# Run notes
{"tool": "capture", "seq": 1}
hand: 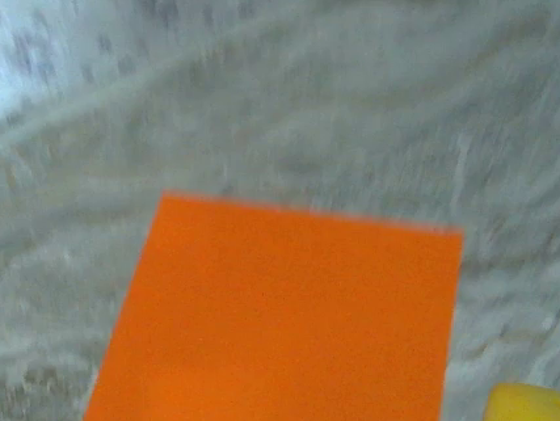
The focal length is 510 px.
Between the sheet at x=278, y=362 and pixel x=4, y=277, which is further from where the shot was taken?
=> Pixel x=4, y=277 is more distant.
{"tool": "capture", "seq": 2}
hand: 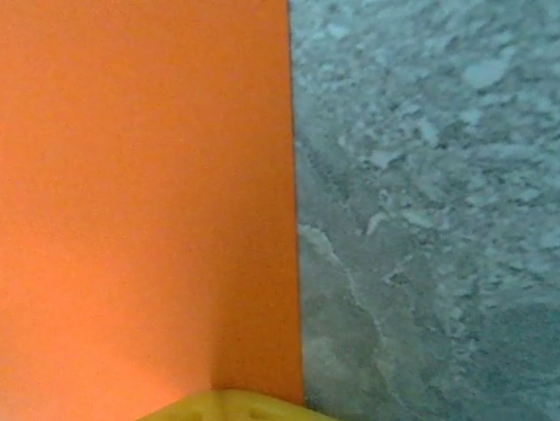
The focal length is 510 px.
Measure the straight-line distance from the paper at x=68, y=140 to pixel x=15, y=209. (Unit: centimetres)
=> ~2.3 centimetres
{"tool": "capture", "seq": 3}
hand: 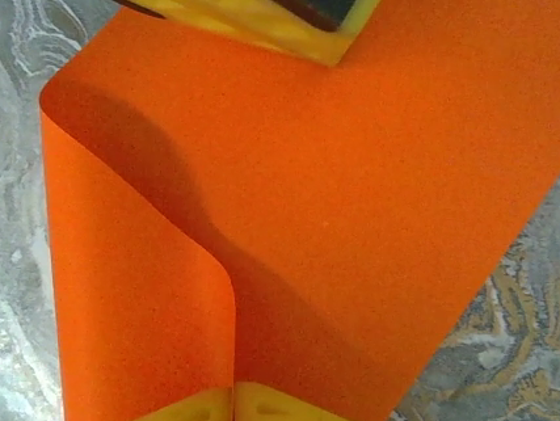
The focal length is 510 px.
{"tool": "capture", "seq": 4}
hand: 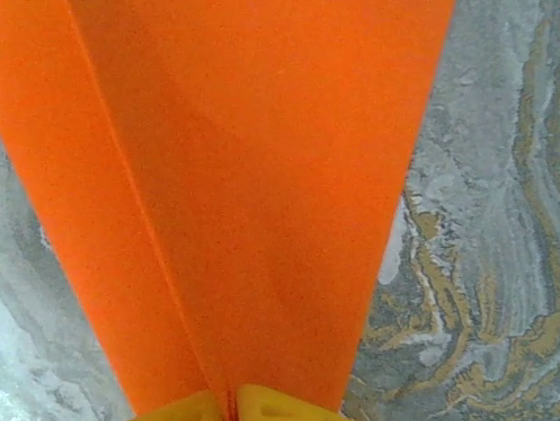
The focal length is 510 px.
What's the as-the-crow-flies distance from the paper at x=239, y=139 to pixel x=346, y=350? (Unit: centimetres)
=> My estimate is 4.7 centimetres.
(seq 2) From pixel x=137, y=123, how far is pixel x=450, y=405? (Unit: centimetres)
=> That's roughly 5.8 centimetres.
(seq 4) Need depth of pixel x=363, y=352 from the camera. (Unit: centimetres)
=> Roughly 10.5 centimetres.
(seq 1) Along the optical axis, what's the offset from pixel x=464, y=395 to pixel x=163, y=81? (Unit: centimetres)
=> Just about 14.1 centimetres.
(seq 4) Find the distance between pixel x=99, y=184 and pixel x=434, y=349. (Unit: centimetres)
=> roughly 7.6 centimetres
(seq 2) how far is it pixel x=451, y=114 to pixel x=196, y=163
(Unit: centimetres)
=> 3.3 centimetres or so.
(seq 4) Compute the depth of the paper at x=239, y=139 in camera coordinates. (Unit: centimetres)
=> Depth: 10.4 centimetres.
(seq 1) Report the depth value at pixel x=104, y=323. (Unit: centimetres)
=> Depth: 32.3 centimetres.
